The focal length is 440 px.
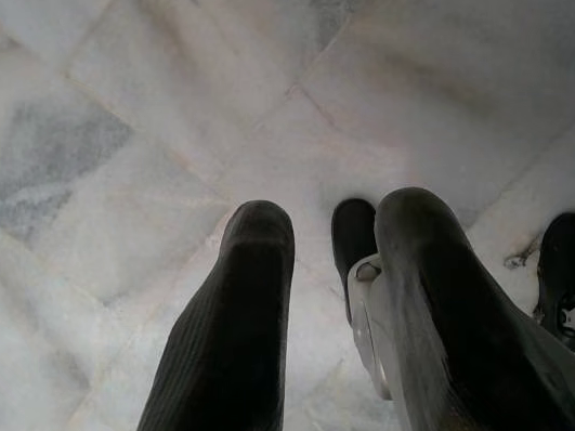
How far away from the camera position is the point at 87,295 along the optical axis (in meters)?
0.698

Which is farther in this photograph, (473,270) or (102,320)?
(102,320)

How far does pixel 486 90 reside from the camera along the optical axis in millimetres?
601

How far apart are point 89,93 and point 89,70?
0.033m

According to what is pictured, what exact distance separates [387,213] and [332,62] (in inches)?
22.35

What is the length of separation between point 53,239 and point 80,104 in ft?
0.693

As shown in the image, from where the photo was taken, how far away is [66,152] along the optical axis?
0.674 m

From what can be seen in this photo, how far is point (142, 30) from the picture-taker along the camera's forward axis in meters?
0.641

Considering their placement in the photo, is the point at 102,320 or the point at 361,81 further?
the point at 102,320

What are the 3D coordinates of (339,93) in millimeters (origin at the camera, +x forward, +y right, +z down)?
(623, 75, -175)

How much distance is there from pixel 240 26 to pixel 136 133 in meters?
0.218

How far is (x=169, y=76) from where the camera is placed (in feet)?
2.110

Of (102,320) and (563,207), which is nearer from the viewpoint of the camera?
(563,207)

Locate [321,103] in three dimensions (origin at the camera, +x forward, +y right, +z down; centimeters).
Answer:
(62.7, 4.8, -16.1)

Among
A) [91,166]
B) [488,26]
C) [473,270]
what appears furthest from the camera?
[91,166]

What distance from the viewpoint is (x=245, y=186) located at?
65.1 centimetres

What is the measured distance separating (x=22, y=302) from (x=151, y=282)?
0.214 m

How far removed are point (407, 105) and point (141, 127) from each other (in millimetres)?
389

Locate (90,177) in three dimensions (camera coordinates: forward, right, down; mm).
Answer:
(674, -296, -58)

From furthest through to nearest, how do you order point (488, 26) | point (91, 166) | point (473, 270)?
point (91, 166) → point (488, 26) → point (473, 270)

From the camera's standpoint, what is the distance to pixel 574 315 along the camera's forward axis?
1.741ft

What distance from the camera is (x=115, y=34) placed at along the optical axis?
25.44 inches

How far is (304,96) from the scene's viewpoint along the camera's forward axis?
2.061ft
